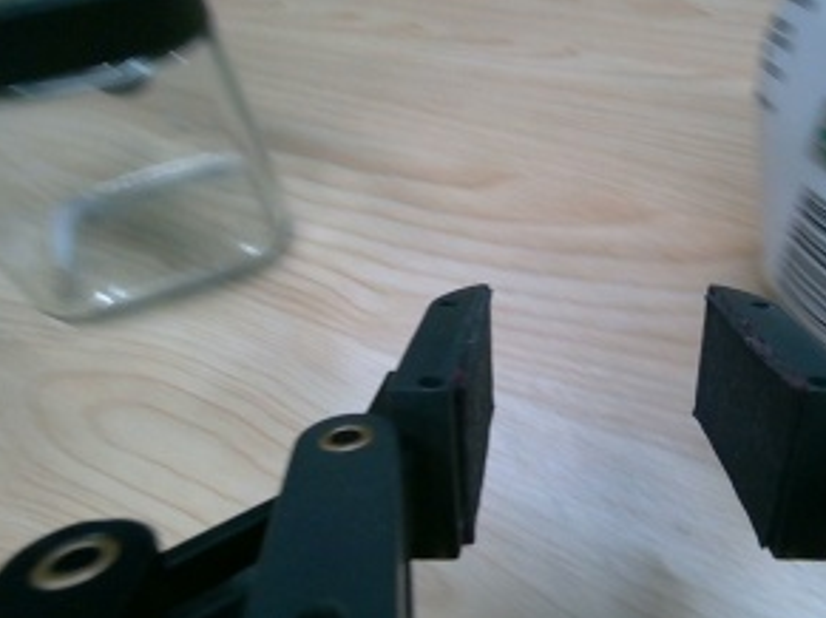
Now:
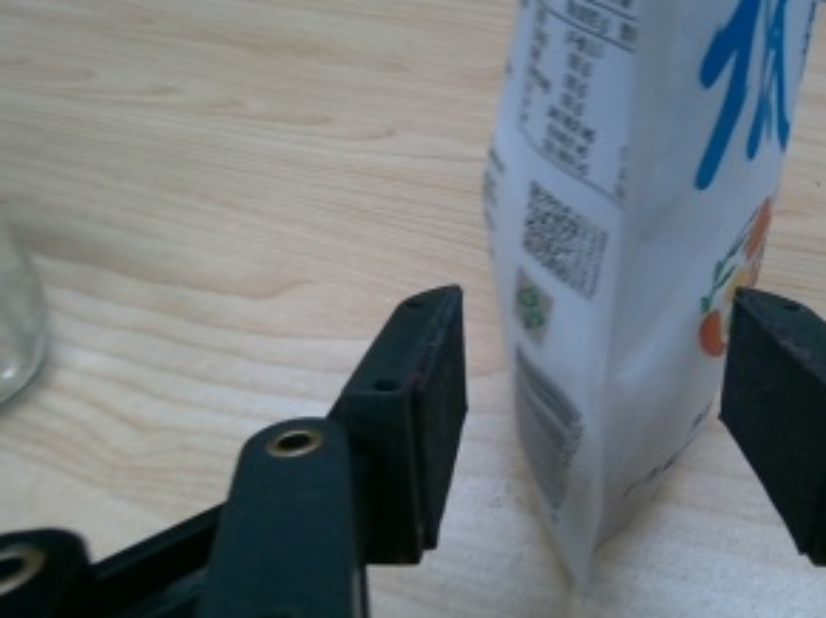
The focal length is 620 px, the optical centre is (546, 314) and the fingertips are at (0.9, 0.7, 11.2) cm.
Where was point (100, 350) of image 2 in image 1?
[333, 226]
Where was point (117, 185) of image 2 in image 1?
[321, 93]
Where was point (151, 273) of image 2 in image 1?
[367, 165]
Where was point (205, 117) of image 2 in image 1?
[394, 38]
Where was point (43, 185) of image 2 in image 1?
[255, 92]
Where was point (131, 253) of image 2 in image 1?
[345, 149]
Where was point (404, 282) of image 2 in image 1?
[610, 178]
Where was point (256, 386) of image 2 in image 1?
[482, 261]
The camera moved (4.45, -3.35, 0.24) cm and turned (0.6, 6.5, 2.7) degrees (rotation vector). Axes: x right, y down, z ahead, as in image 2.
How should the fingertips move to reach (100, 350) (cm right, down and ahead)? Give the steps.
Same point in image 1: (333, 226)
Lens distortion: small
Corrected for the turn = (333, 226) rotated by (-0.6, -6.5, -2.7) degrees = (247, 241)
Parallax in x = 247 - 100 = 147 px
Pixels from centre = 247 - 546 = -299 px
Depth = (focal length * move right - pixels from centre * move ahead) / parallax = (620 * 4.45 - (-299) * 0.24) / 147 = (2759 - (-71.76)) / 147 = 2830.76 / 147 = 19.3 cm
Right of the camera: about -14.1 cm
Down from the camera: about 1.1 cm
From the fingertips = (right, down, depth) - fingertips = (-14.1, 1.1, 19.3) - (0.9, 0.7, 11.2) = (-15.0, 0.4, 8.1) cm
Between the fingers? no
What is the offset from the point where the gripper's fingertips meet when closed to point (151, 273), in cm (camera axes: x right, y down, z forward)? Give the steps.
Same point in image 1: (367, 165)
Lens distortion: small
Corrected for the turn = (367, 165) rotated by (-0.6, -6.5, -2.7) degrees = (281, 176)
Parallax in x = 281 - 151 = 130 px
Pixels from centre = 281 - 546 = -265 px
Depth = (focal length * move right - pixels from centre * move ahead) / parallax = (620 * 4.45 - (-265) * 0.24) / 130 = (2759 - (-63.6)) / 130 = 2822.6 / 130 = 21.7 cm
Right of the camera: about -14.0 cm
Down from the camera: about -1.4 cm
From the fingertips = (right, down, depth) - fingertips = (-14.0, -1.4, 21.7) - (0.9, 0.7, 11.2) = (-14.9, -2.1, 10.5) cm
Between the fingers? no
